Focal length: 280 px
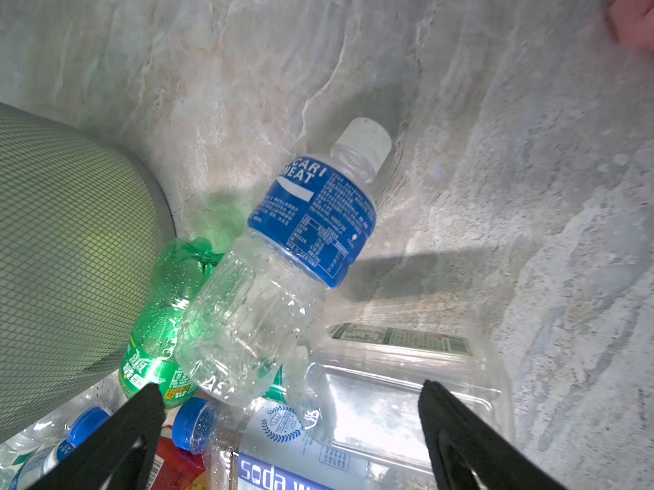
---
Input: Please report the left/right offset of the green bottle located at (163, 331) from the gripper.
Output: left by 8.2 cm
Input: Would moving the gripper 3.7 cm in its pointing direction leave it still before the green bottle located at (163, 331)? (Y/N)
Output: Y
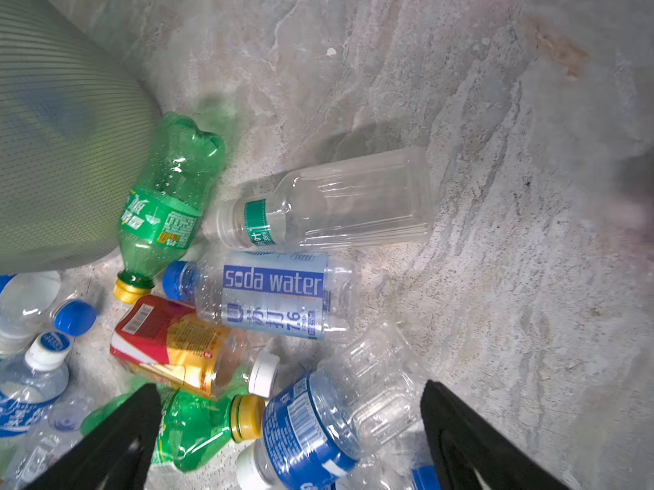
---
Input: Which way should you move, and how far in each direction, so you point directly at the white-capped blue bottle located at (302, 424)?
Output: right by 1.0 cm, down by 9.6 cm
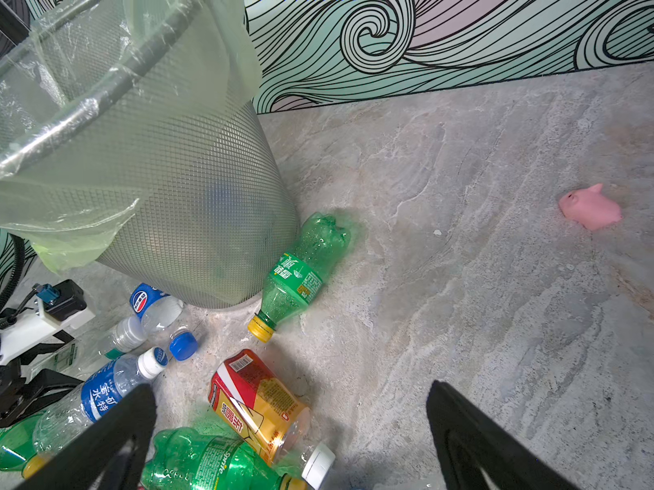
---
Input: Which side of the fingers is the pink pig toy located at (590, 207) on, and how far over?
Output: right by 30.2 cm
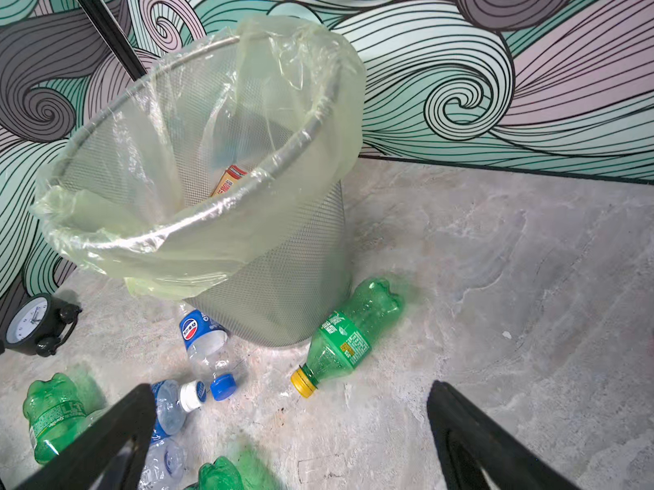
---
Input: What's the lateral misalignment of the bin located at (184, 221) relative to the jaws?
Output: left by 5.6 cm
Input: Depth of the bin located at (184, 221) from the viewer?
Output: 15.2 cm
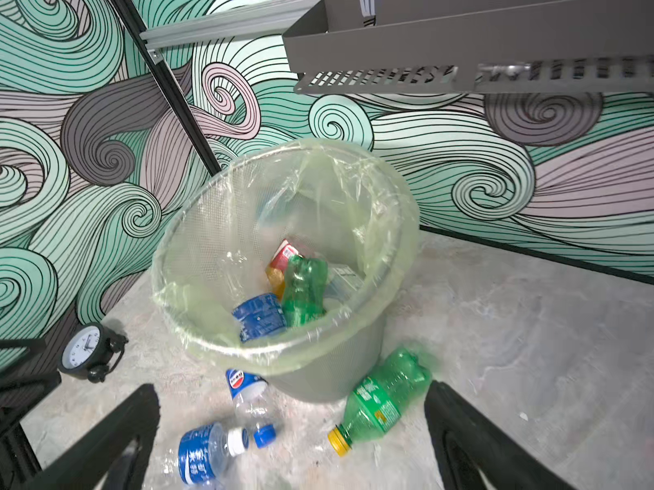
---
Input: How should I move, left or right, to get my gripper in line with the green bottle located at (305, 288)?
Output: right
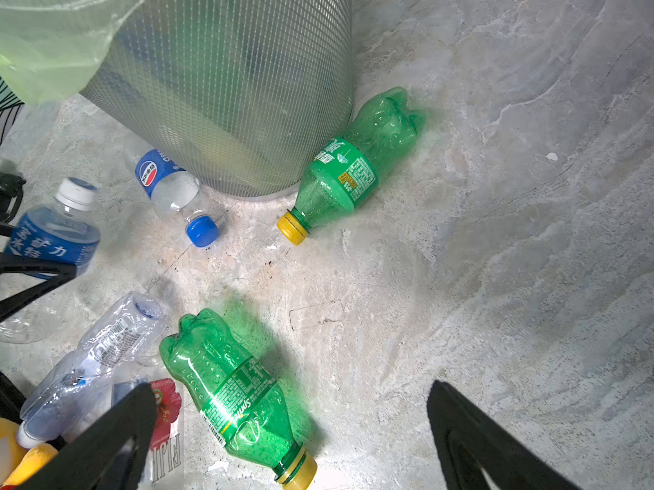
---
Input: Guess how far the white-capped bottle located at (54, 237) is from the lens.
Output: 25.5 cm
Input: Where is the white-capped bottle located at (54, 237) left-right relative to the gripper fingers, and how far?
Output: left by 21.5 cm
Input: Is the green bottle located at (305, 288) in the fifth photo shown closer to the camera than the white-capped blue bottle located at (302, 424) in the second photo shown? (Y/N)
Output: N
